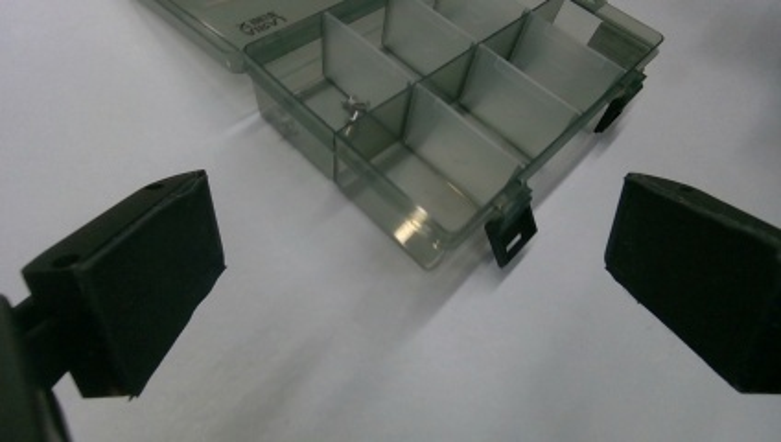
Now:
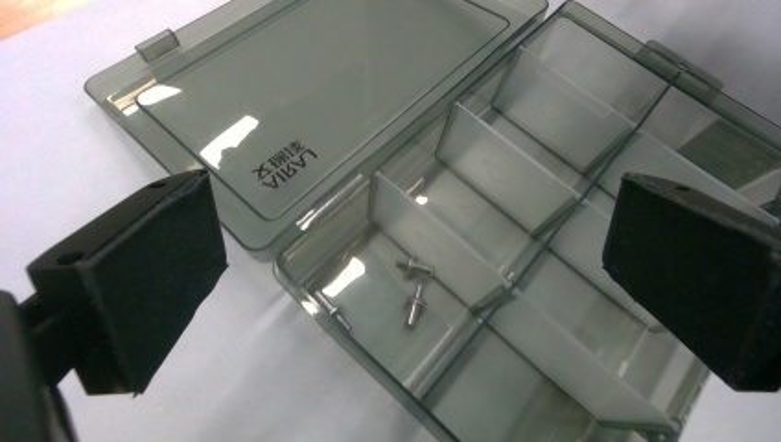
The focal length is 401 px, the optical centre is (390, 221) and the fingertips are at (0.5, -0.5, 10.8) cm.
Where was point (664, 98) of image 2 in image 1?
[561, 8]
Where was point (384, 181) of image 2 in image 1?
[330, 19]
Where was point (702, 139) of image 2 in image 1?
[595, 41]
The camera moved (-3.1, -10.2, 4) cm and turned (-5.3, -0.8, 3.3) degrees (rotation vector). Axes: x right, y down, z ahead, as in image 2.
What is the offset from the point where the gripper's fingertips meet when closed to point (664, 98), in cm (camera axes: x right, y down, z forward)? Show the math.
Same point in image 1: (561, 8)
Lens distortion: small
Corrected for the turn = (561, 8) rotated by (5.3, 0.8, -3.3) degrees = (563, -54)
Parallax in y = -54 − 98 = -152 px
Pixels from centre = -54 − 221 = -275 px
Depth = (focal length × move down − pixels from centre × move ahead) ÷ parallax = (401 × (-10.2) − (-275) × 4) ÷ (-152) = (-4090.2 − (-1100)) ÷ (-152) = -2990.2 ÷ (-152) = 19.7 cm
Right of the camera ≈ 13.6 cm
Down from the camera ≈ -6.1 cm
Offset = (right, down, depth) − fingertips = (13.6, -6.1, 19.7) − (0.5, -0.5, 10.8) = (13.1, -5.6, 8.9) cm
Between the fingers? no
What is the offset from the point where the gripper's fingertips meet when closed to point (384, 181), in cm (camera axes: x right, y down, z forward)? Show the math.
Same point in image 1: (330, 19)
Lens distortion: small
Corrected for the turn = (330, 19) rotated by (5.3, 0.8, -3.3) degrees = (319, -25)
Parallax in y = -25 − 181 = -206 px
Pixels from centre = -25 − 221 = -246 px
Depth = (focal length × move down − pixels from centre × move ahead) ÷ parallax = (401 × (-10.2) − (-246) × 4) ÷ (-206) = (-4090.2 − (-984)) ÷ (-206) = -3106.2 ÷ (-206) = 15.1 cm
Right of the camera = (x − centre x) × depth ÷ focal length = (384 − 390) × 15.1 ÷ 401 = -0.2 cm
Down from the camera = (y − centre y) × depth ÷ focal length = (181 − 221) × 15.1 ÷ 401 = -1.5 cm
Offset = (right, down, depth) − fingertips = (-0.2, -1.5, 15.1) − (0.5, -0.5, 10.8) = (-0.7, -1.0, 4.3) cm
Between the fingers? no
